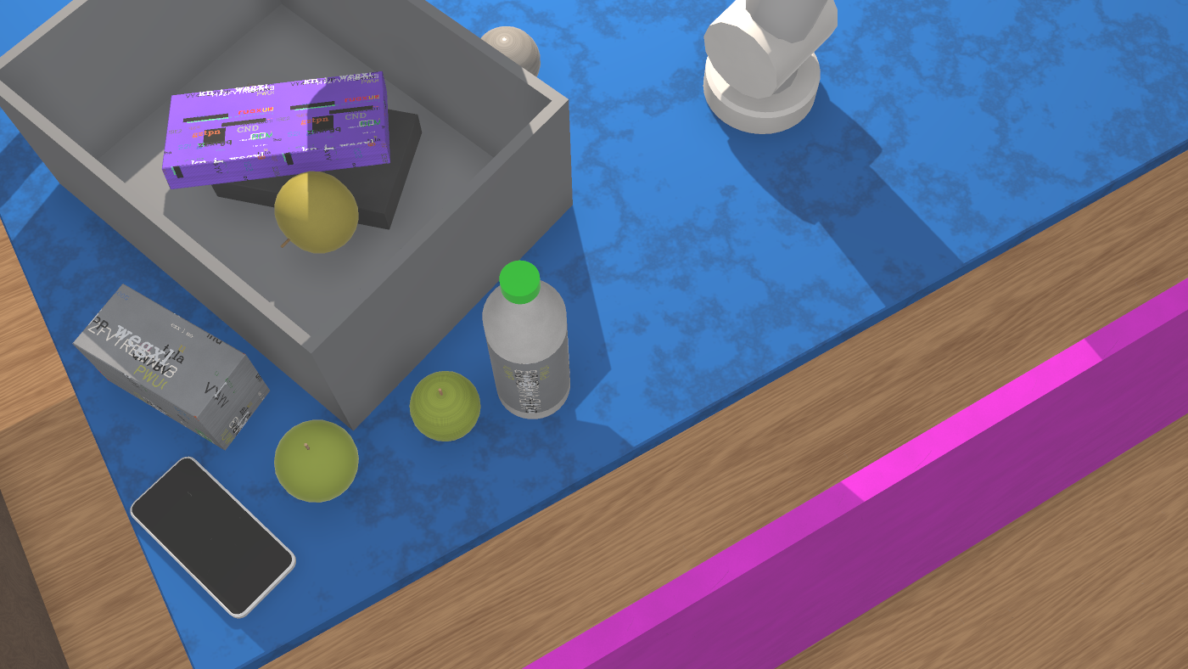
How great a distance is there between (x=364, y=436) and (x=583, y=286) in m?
0.242

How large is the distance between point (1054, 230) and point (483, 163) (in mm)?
1234

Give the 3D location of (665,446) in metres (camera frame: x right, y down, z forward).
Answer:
(0.112, 0.174, 1.859)

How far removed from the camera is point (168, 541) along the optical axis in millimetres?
1000

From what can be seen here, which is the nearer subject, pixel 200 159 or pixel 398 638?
pixel 200 159

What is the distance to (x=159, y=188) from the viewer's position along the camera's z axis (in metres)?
1.150

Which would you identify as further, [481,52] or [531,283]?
[481,52]

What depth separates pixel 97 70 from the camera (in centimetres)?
109.3

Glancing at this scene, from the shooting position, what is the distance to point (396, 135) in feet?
3.731

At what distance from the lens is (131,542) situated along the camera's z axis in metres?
1.798

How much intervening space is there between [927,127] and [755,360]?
31.2cm

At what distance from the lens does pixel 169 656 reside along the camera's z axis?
68.01 inches

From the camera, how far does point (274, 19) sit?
4.052ft

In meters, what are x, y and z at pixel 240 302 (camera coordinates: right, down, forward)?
(-0.280, -0.025, 0.943)

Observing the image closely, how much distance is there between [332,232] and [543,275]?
0.649ft

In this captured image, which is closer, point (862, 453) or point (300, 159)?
point (300, 159)

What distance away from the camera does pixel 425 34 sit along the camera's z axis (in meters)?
1.061

